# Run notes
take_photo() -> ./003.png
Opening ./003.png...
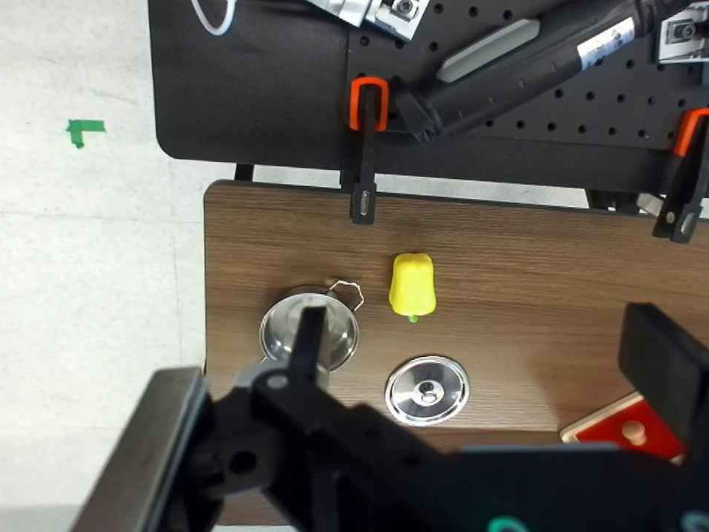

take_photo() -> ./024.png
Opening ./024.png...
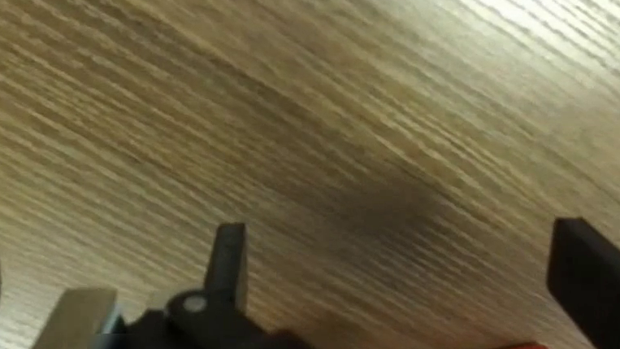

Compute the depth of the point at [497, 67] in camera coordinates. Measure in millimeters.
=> Approximately 191 mm.
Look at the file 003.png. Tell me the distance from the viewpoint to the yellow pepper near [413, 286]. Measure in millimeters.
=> 550 mm from the camera.
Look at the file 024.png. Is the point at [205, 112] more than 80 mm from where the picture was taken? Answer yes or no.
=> yes
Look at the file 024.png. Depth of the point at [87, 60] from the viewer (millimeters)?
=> Roughly 180 mm.
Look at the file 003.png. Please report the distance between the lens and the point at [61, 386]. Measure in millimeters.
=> About 1540 mm.
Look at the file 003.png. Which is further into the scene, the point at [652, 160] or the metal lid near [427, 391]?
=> That would be the metal lid near [427, 391].
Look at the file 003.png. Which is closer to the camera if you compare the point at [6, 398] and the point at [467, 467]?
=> Pretty sure it's the point at [467, 467].
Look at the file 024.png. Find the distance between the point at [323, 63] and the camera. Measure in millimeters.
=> Roughly 186 mm from the viewpoint.
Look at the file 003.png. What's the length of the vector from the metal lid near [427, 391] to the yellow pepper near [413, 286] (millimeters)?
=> That's roughly 170 mm.
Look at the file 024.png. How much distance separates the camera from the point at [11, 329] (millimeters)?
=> About 205 mm.
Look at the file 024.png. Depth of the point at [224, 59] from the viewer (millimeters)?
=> The point at [224, 59] sits about 183 mm away.
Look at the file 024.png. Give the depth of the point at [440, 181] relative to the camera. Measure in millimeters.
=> Its depth is about 201 mm.
